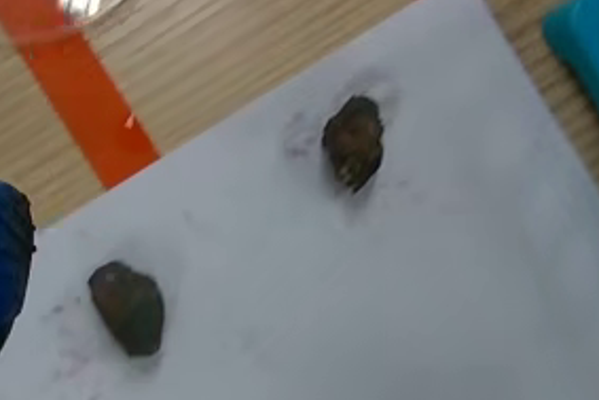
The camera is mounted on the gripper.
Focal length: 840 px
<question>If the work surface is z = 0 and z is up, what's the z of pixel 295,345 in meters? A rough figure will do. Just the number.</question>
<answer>0.00</answer>
